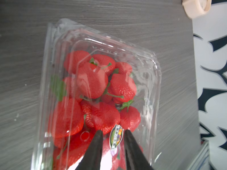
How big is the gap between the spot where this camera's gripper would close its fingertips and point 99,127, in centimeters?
2.6

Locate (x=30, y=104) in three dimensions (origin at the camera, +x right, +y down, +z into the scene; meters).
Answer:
(-0.115, 0.025, 0.132)

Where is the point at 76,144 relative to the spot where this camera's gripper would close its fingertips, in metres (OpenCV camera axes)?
(-0.041, 0.016, 0.012)

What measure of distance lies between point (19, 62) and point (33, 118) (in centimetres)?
7.4

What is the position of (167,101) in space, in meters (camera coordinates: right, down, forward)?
(0.168, 0.048, 0.302)

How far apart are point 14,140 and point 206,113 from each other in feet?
2.195

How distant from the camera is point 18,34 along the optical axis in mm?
120

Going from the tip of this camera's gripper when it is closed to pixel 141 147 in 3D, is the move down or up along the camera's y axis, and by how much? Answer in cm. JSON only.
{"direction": "down", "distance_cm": 10.4}

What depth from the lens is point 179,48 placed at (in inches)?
12.67

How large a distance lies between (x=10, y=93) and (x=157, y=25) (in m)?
0.331

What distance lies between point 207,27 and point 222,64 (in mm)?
149

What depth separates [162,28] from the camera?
0.270 meters

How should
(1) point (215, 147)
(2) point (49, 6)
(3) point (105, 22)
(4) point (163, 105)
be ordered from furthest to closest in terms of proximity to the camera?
1. (1) point (215, 147)
2. (4) point (163, 105)
3. (3) point (105, 22)
4. (2) point (49, 6)

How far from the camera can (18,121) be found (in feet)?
0.413

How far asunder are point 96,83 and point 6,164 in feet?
0.505

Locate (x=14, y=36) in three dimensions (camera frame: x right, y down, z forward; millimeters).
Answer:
(-128, -59, 118)

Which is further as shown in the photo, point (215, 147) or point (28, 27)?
point (215, 147)

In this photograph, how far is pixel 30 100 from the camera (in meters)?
0.131

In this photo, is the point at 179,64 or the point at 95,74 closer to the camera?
the point at 95,74

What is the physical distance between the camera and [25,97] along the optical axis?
0.128 m

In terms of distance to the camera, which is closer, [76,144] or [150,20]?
[76,144]

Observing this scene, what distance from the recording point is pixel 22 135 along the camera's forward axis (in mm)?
129

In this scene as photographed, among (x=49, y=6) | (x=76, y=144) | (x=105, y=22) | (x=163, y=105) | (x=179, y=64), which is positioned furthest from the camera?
(x=179, y=64)

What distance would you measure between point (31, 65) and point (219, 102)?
25.15 inches

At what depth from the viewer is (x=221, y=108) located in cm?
41.5

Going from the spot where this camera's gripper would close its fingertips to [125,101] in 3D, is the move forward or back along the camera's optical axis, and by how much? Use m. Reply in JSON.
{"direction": "forward", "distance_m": 0.044}

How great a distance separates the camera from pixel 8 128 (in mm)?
122
